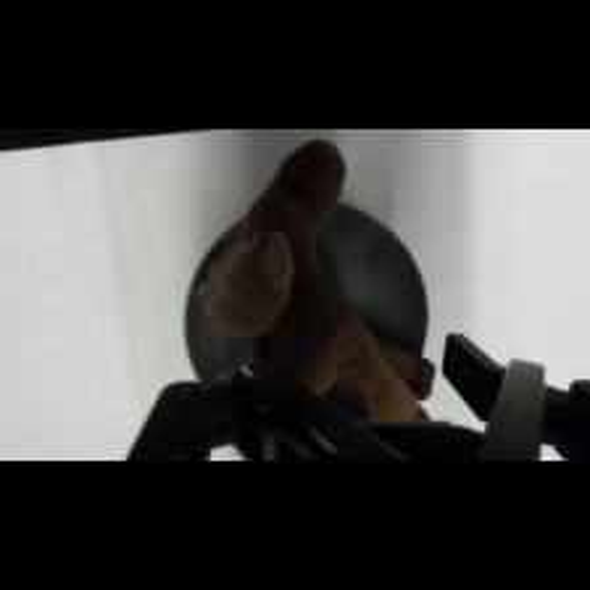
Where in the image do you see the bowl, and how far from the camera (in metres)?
(396, 283), 0.250 metres

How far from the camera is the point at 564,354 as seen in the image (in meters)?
0.32

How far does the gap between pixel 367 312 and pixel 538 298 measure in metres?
0.17

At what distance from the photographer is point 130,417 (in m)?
0.29

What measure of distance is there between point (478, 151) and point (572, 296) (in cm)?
17.1

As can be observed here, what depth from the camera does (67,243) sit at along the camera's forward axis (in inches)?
10.39

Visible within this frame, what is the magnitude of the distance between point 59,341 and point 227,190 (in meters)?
0.19

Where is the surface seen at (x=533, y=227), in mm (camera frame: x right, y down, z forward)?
(224, -67, 300)

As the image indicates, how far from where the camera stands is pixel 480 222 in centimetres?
29.5

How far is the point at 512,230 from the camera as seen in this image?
299mm

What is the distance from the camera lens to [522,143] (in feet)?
0.95

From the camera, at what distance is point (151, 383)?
28.4 centimetres

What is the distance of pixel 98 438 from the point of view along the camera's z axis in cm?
28.6

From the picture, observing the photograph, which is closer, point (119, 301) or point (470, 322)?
point (119, 301)

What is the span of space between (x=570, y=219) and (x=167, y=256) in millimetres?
374

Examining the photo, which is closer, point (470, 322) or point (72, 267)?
point (72, 267)

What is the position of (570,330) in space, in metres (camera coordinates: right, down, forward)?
(0.272, 0.031, 0.317)

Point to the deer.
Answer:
(296, 283)

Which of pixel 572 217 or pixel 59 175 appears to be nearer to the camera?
pixel 59 175
